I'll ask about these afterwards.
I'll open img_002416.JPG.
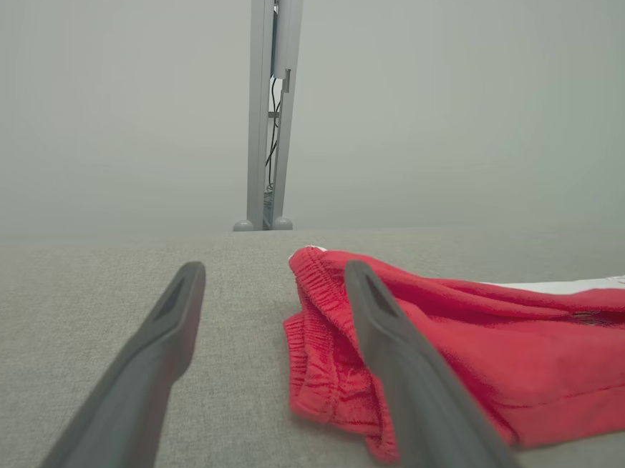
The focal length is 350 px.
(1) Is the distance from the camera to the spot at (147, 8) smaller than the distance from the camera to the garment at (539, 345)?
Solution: No.
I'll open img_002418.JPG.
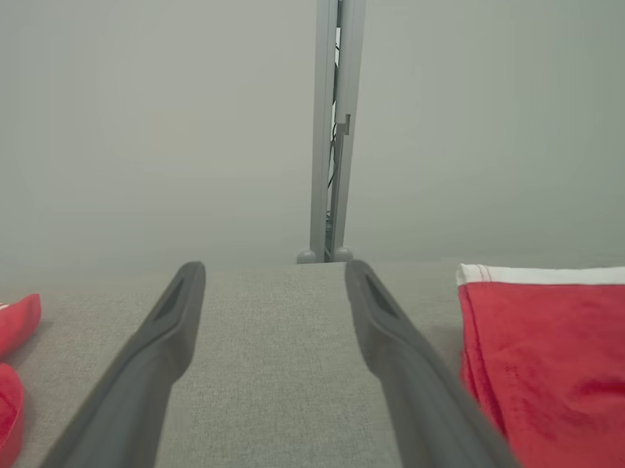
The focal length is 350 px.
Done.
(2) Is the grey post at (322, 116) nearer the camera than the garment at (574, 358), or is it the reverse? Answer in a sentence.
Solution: Between the grey post at (322, 116) and the garment at (574, 358), the lens is nearest to the garment.
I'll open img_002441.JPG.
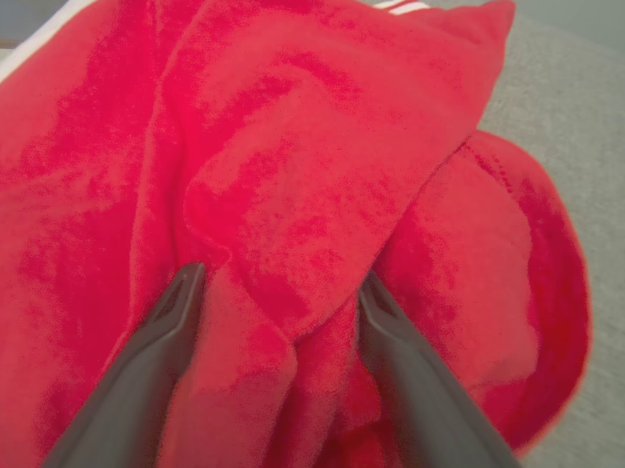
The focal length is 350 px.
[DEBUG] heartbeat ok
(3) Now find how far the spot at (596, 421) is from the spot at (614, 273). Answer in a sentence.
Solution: The segment joining the spot at (614, 273) and the spot at (596, 421) has a length of 2.2 in.
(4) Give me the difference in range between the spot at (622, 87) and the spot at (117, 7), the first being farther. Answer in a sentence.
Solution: From the viewpoint, the spot at (622, 87) is farther than the spot at (117, 7) by approximately 2.4 in.
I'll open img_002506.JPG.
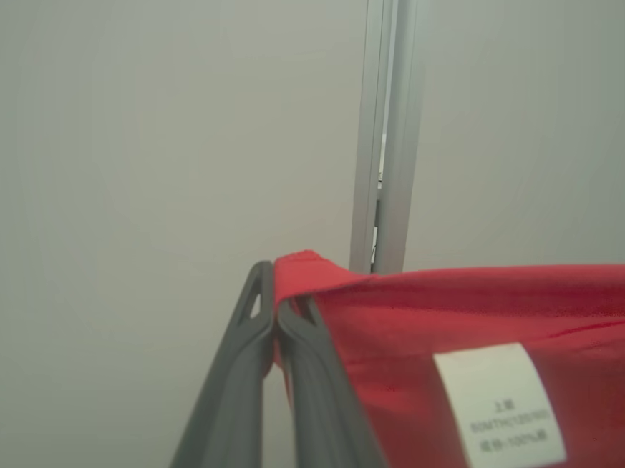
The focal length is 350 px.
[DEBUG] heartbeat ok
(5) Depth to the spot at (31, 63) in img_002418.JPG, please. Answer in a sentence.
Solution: The camera is separated from the spot at (31, 63) in img_002418.JPG by 20.3 in.
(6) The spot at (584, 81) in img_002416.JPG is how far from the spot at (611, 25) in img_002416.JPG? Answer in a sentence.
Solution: The distance from the spot at (611, 25) in img_002416.JPG to the spot at (584, 81) in img_002416.JPG is 3.7 in.
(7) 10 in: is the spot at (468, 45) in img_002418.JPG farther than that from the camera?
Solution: Yes.
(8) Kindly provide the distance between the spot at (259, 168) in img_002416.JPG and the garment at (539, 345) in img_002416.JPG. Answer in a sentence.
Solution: The distance separating the spot at (259, 168) in img_002416.JPG and the garment at (539, 345) in img_002416.JPG is roughly 20.2 in.
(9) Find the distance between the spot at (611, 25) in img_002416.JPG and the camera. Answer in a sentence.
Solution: The distance between the lens and the spot at (611, 25) in img_002416.JPG is 25.2 in.
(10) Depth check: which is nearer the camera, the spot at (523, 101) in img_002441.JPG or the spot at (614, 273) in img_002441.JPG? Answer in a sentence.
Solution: In the depth comparison of the spot at (523, 101) in img_002441.JPG and the spot at (614, 273) in img_002441.JPG, the closer one is the spot at (614, 273) in img_002441.JPG.
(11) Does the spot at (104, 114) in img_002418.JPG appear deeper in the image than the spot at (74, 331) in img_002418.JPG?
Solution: Yes.
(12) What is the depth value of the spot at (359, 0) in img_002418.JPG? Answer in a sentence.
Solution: From the lens, the spot at (359, 0) in img_002418.JPG is about 22.1 in away.
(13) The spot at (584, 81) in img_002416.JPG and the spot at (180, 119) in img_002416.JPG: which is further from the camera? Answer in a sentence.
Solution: Between the spot at (180, 119) in img_002416.JPG and the spot at (584, 81) in img_002416.JPG, the one that lies farther from the camera is the spot at (584, 81) in img_002416.JPG.
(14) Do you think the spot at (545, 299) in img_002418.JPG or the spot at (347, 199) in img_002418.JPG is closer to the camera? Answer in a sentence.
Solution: The spot at (545, 299) in img_002418.JPG and the spot at (347, 199) in img_002418.JPG differ in depth, and the closer of them is the spot at (545, 299) in img_002418.JPG.
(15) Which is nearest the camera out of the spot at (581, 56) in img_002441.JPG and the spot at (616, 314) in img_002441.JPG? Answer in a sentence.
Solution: Weighing the spot at (581, 56) in img_002441.JPG against the spot at (616, 314) in img_002441.JPG for camera distance, the nearer is the spot at (616, 314) in img_002441.JPG.
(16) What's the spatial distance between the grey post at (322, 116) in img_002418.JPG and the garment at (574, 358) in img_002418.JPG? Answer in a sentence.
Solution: The distance of the grey post at (322, 116) in img_002418.JPG from the garment at (574, 358) in img_002418.JPG is about 20.3 in.
